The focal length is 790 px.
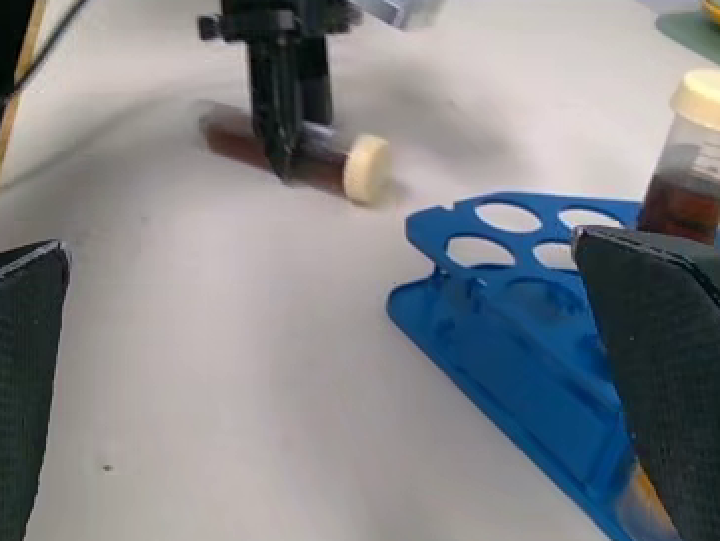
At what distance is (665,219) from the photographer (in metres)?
0.296

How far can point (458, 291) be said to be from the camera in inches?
11.75

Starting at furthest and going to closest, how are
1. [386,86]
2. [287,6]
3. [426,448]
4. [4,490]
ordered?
[386,86]
[287,6]
[426,448]
[4,490]

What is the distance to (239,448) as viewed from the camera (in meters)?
0.268

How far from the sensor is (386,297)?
1.145 ft

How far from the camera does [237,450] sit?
267 millimetres

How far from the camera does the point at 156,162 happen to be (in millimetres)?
422

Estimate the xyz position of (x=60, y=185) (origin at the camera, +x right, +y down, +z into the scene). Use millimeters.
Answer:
(-154, -44, 392)

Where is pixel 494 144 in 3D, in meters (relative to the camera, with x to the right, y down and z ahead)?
(0.081, -0.077, 0.491)

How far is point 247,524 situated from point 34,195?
221 millimetres

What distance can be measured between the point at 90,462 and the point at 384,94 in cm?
35.5

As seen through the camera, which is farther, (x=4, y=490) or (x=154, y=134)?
(x=154, y=134)

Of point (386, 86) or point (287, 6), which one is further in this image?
point (386, 86)

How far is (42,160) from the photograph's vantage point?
41.3 cm

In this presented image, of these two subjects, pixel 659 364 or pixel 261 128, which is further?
pixel 261 128

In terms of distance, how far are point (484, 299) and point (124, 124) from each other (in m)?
0.270

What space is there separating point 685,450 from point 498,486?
199 mm

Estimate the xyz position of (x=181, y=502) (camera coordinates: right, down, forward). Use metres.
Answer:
(-0.056, 0.073, 0.247)

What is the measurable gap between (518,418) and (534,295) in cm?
4.4

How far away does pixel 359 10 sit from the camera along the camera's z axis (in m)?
0.394

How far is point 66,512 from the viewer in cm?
23.7

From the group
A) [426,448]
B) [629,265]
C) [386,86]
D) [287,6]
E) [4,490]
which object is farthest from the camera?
[386,86]

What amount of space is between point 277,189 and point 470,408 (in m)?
0.165
